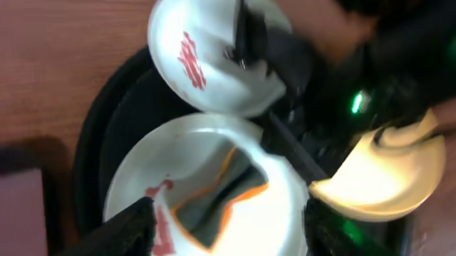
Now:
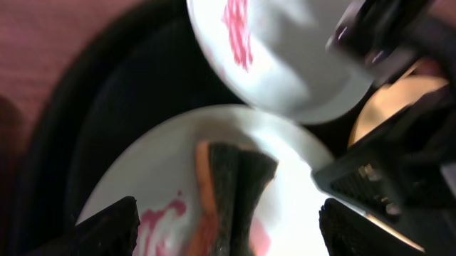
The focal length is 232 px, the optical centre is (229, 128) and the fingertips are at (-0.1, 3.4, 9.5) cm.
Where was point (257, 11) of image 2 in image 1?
[204, 48]
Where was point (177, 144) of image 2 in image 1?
[161, 144]
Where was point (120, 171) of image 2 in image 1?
[126, 165]
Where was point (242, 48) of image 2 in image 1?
[197, 75]
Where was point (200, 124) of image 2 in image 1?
[174, 129]
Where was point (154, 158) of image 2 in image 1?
[147, 155]
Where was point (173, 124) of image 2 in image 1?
[155, 131]
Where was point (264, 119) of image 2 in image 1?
[216, 119]
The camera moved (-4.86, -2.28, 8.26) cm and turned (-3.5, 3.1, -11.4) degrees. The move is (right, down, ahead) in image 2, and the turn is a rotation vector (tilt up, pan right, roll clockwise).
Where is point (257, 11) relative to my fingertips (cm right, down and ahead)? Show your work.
In image 1: (204, 48)
Lens distortion: small
With the camera's turn undone = (204, 48) rotated by (3.5, -3.1, 11.4) degrees = (209, 27)
Shift in x = 209 - 257 = -48 px
Pixels from centre = 209 - 229 = -20 px
Depth = (focal length × move right - pixels from centre × move ahead) / shift = (232 × (-4.86) - (-20) × 8.26) / (-48) = (-1127.52 - (-165.2)) / (-48) = -962.32 / (-48) = 20.0 cm
Right of the camera ≈ 2.4 cm
Down from the camera ≈ -10.2 cm
From the fingertips = (right, down, depth) - fingertips = (2.4, -10.2, 20.0) - (-0.1, 3.4, 9.5) = (2.5, -13.6, 10.5) cm
Is that point where the fingertips would close? no
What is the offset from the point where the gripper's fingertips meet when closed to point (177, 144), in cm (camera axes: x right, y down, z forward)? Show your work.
In image 1: (161, 144)
Lens distortion: small
With the camera's turn undone = (161, 144) rotated by (3.5, -3.1, 11.4) degrees = (147, 115)
Shift in x = 147 - 177 = -30 px
Pixels from centre = 147 - 229 = -82 px
Depth = (focal length × move right - pixels from centre × move ahead) / shift = (232 × (-4.86) - (-82) × 8.26) / (-30) = (-1127.52 - (-677.32)) / (-30) = -450.2 / (-30) = 15.0 cm
Right of the camera = (x - centre x) × depth / focal length = (177 - 229) × 15.0 / 232 = -3.4 cm
Down from the camera = (y - centre y) × depth / focal length = (144 - 128) × 15.0 / 232 = 1.0 cm
From the fingertips = (right, down, depth) - fingertips = (-3.4, 1.0, 15.0) - (-0.1, 3.4, 9.5) = (-3.3, -2.4, 5.5) cm
Is that point where the fingertips would close? no
